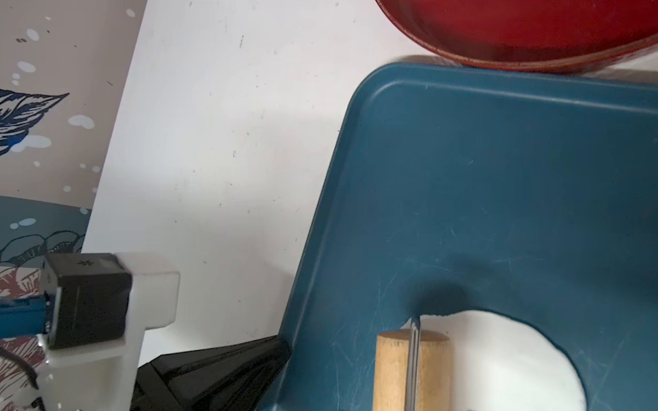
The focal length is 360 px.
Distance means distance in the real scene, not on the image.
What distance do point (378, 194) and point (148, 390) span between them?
0.558ft

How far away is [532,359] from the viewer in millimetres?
162

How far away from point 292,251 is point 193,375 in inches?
4.02

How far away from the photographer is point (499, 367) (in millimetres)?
172

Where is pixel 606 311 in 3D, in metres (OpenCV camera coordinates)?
(0.131, 0.046, 0.145)

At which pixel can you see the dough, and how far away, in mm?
[518,381], 165 mm

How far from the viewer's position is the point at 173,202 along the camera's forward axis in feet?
1.394

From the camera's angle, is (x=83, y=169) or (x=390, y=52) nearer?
(x=390, y=52)

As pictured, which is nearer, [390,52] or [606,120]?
[606,120]

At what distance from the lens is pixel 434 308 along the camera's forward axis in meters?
0.203

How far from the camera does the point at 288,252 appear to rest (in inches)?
11.81

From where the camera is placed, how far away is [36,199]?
577 mm

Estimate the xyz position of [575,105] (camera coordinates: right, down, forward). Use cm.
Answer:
(12.9, -4.9, 16.9)

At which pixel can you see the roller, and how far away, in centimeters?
(388, 381), 16.4 centimeters

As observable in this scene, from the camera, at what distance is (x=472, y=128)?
208mm

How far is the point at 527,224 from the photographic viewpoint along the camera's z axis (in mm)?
176

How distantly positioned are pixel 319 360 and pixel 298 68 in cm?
22.4

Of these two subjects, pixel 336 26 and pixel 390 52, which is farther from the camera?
pixel 336 26

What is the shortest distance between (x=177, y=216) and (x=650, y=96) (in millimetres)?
409
